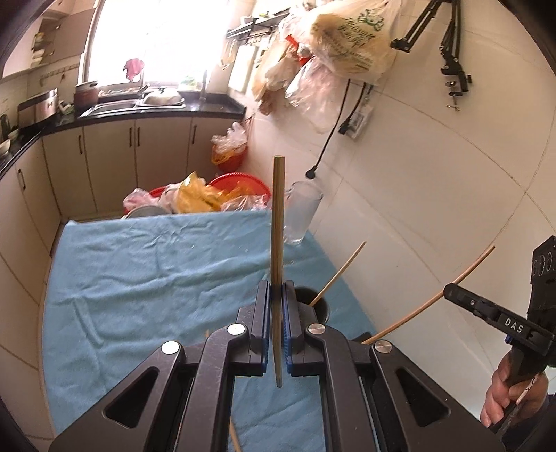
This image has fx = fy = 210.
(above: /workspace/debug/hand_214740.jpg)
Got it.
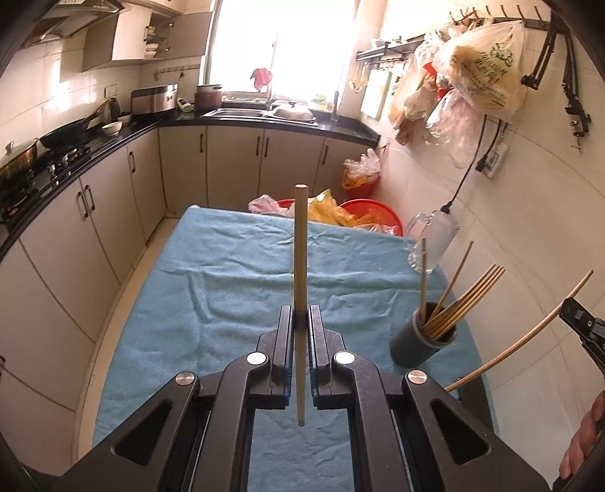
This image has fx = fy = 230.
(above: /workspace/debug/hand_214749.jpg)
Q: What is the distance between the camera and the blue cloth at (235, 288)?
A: about 16.0 inches
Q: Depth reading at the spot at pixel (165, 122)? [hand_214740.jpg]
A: about 41.1 inches
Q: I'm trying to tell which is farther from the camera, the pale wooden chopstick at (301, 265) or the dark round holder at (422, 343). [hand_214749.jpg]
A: the dark round holder
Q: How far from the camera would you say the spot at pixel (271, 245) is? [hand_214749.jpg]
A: about 20.1 inches
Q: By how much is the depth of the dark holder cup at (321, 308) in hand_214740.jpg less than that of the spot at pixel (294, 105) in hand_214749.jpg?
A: 39.9 inches
